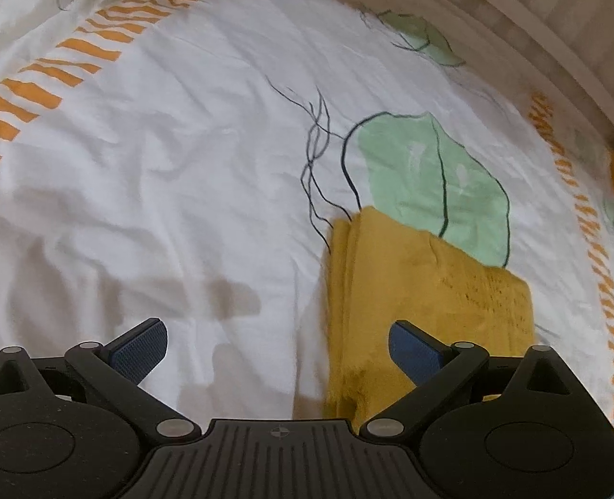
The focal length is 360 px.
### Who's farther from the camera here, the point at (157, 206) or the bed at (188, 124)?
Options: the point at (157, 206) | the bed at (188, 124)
the bed at (188, 124)

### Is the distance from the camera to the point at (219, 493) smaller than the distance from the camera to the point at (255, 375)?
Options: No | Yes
Yes

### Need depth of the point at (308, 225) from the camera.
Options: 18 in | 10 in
10 in

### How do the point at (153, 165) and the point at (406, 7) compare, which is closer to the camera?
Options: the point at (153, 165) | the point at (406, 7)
the point at (153, 165)

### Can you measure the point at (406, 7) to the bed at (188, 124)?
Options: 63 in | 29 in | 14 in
29 in

